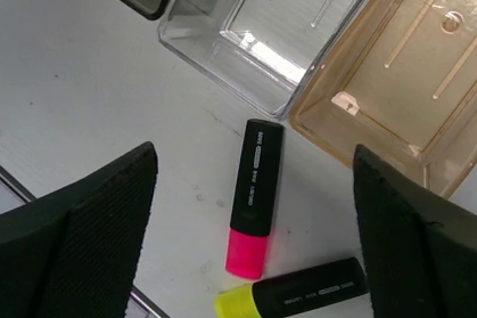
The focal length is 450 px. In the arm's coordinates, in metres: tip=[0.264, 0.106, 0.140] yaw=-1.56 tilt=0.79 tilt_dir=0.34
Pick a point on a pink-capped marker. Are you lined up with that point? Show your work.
Pink-capped marker: at (253, 211)
Going straight down, the gripper lands at: (306, 117)
Offset right in the image ~ -0.045 m
Offset up in the image ~ -0.072 m
Image right, in the arm's axes = (cos(yaw), sin(yaw)) = (cos(-1.56), sin(-1.56)) = (0.011, -1.000)
Image up, in the arm's axes = (-sin(yaw), cos(yaw)) = (1.000, 0.011)
Move = offset right * image right + offset up * image up = -0.045 * (0.011, -1.000) + (-0.072) * (1.000, 0.011) = (-0.072, 0.044) m
New position = tip + move = (0.264, 0.106) + (-0.072, 0.044) = (0.192, 0.150) m
Distance to move = sqrt((-0.072)**2 + 0.044**2) = 0.084 m
Lined up (within 0.02 m)? 0.084 >= 0.02, so no
